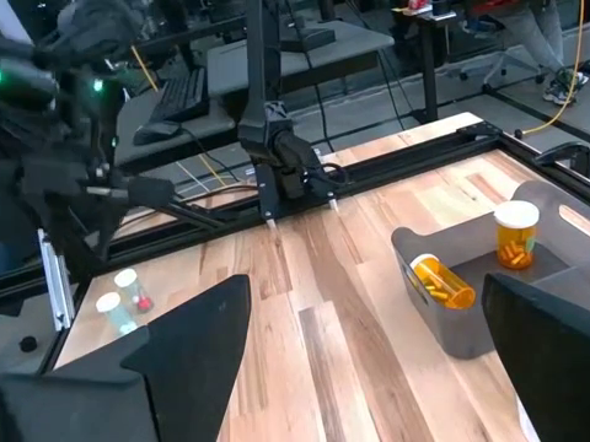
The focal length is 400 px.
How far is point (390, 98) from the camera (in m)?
3.50
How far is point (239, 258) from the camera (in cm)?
61.0
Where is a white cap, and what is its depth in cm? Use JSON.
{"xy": [515, 214], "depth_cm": 44.1}
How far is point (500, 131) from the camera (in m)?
0.71
